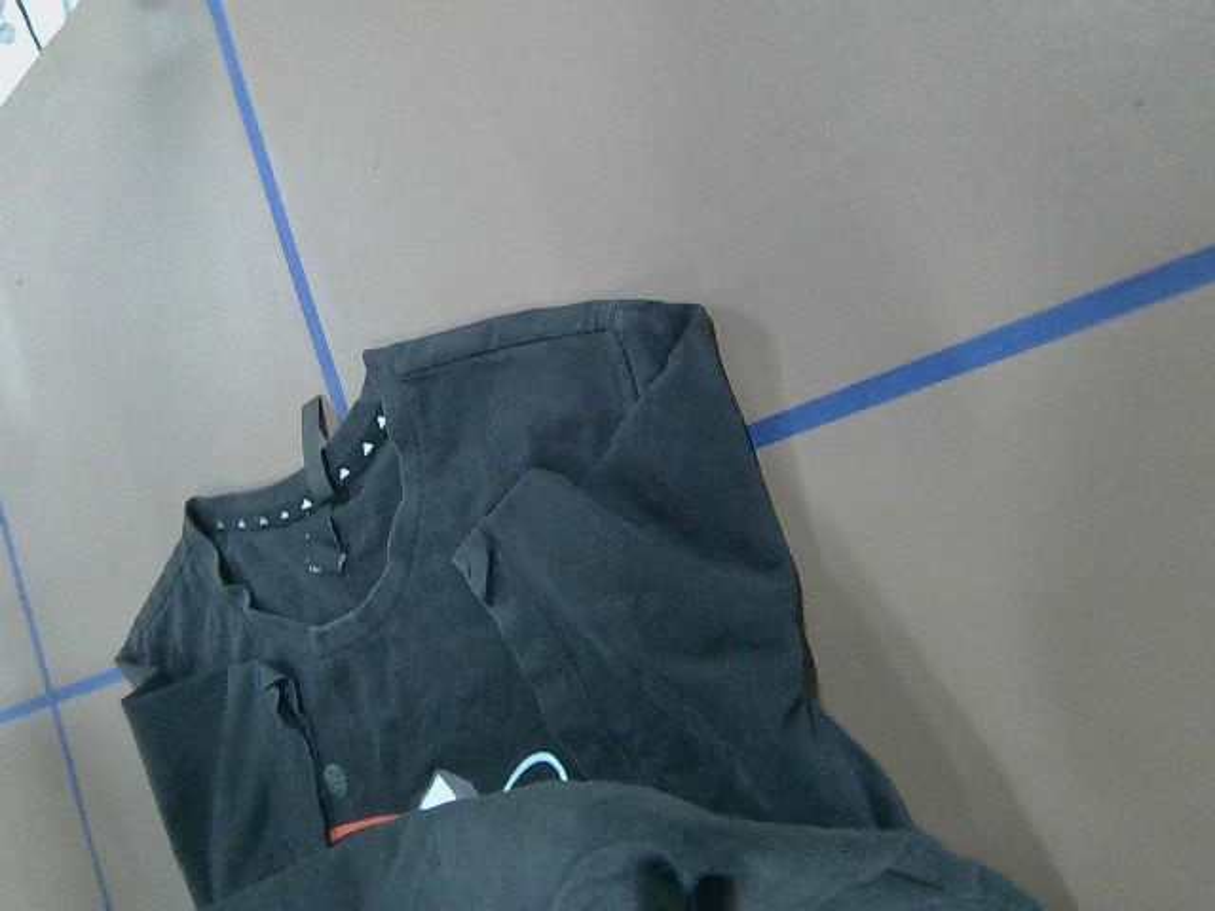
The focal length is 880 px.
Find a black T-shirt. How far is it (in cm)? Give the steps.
Location: (524, 560)
Endpoints: (469, 327), (516, 772)
Span in pixels = √((516 − 469)² + (772 − 327)²) = 447 px
True span ≈ 20.8 cm
Distance = focal length × true span ÷ span in pixels = 880 × 20.8 ÷ 447 = 40.9 cm
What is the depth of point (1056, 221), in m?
0.274
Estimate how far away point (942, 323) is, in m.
0.294
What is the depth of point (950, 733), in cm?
30.4
